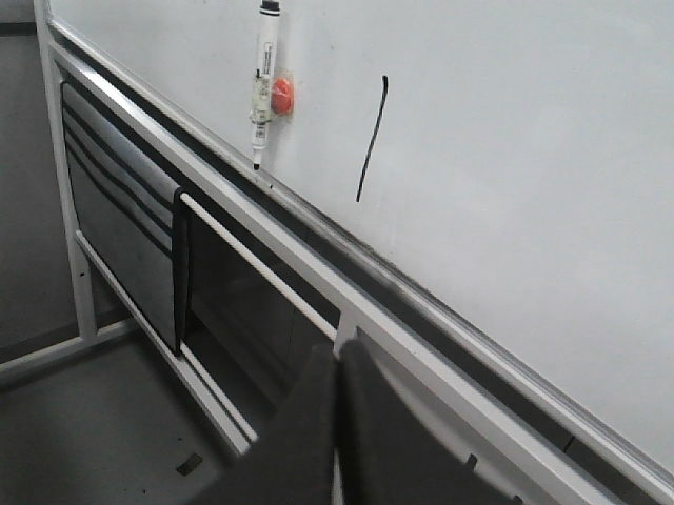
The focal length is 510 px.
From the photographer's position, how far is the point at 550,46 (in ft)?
0.849

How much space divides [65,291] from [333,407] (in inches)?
49.08

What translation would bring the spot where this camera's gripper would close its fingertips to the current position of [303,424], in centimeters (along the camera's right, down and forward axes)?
(-0.6, -0.4, -3.8)

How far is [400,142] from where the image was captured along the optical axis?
34.5cm

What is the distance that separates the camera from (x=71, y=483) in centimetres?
104.6

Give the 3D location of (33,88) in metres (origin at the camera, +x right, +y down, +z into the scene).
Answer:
(-0.524, -0.260, 0.886)

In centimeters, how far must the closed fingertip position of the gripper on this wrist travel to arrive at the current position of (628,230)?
19.9

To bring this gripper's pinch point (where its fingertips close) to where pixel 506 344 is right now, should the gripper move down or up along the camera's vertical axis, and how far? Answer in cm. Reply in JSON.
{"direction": "down", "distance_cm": 3.3}

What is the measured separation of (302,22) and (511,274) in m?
0.237

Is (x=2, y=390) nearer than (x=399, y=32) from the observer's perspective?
No

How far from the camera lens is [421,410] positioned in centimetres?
41.5

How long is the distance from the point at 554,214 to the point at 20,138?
0.950 metres

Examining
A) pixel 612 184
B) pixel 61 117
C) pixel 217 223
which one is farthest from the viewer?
pixel 61 117

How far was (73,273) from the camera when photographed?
3.711 feet

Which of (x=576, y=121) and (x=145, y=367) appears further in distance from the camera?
(x=145, y=367)

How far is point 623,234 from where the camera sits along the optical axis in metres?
0.256

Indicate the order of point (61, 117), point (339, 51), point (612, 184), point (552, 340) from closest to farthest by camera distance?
1. point (612, 184)
2. point (552, 340)
3. point (339, 51)
4. point (61, 117)

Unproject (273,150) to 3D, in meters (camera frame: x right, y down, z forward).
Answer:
(-0.060, -0.081, 0.458)

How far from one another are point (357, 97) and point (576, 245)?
177 millimetres

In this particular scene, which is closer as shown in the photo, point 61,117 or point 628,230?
point 628,230

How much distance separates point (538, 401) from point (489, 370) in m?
0.037

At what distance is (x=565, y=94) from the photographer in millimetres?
259

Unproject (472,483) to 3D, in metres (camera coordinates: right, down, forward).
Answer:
(0.016, 0.030, 0.064)

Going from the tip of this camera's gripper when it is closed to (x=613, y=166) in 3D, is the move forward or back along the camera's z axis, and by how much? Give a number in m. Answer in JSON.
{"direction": "forward", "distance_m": 0.134}

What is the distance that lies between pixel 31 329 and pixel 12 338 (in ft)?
0.130

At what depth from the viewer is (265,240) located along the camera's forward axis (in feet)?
1.639

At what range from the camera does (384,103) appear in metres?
0.346
